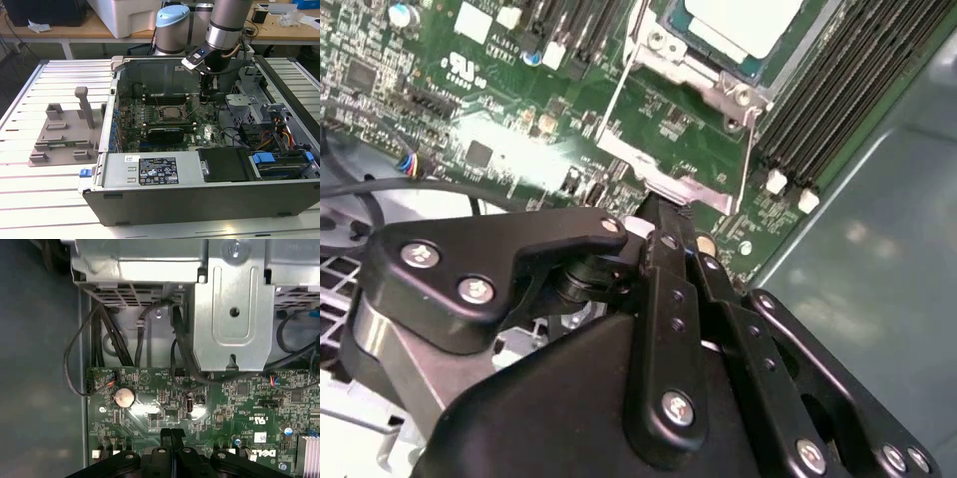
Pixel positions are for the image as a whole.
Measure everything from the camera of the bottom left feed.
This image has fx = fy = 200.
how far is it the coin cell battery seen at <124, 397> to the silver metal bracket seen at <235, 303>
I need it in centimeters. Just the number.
14
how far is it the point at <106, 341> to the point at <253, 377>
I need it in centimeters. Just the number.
16
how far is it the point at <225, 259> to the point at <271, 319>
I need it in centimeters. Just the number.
5
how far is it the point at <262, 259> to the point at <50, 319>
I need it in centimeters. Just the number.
15
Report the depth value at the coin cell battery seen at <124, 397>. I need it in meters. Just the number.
0.20
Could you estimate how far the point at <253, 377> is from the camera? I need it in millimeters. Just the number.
209
